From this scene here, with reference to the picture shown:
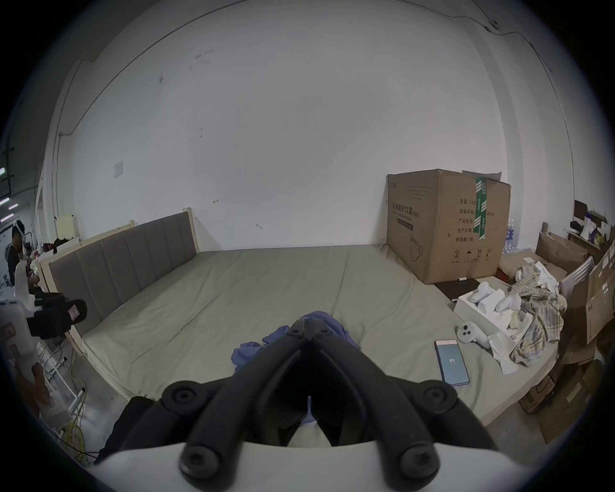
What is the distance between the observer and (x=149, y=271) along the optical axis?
81.1 centimetres

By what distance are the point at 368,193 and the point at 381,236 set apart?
1.068 ft

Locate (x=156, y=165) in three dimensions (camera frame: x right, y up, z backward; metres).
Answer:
(-1.364, 0.729, -1.158)

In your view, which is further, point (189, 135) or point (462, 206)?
point (189, 135)

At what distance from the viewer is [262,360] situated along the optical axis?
0.226 feet

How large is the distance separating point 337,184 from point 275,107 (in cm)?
69.9

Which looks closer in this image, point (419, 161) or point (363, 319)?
point (363, 319)

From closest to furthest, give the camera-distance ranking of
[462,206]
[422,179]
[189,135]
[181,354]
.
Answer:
[181,354]
[462,206]
[422,179]
[189,135]

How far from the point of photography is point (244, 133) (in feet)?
3.529

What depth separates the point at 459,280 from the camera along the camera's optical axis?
26.14 inches

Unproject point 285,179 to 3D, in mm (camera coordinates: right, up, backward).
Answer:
(-150, 453, -1171)

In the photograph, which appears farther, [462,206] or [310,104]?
[310,104]

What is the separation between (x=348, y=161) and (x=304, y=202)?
0.411 m

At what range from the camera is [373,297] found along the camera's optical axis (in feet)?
2.124

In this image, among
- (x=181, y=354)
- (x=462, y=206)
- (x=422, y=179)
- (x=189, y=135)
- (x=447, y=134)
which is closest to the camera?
(x=181, y=354)

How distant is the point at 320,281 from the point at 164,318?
68.3cm

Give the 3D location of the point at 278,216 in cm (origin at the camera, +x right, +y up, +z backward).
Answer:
(-20.3, 20.8, -125.4)

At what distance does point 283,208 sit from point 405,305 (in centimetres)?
96.5

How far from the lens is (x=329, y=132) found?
41.25 inches

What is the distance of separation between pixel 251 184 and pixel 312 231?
543 millimetres

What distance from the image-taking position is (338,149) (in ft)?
3.555

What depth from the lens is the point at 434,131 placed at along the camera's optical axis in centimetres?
95.0

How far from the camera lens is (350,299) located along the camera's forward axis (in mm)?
651
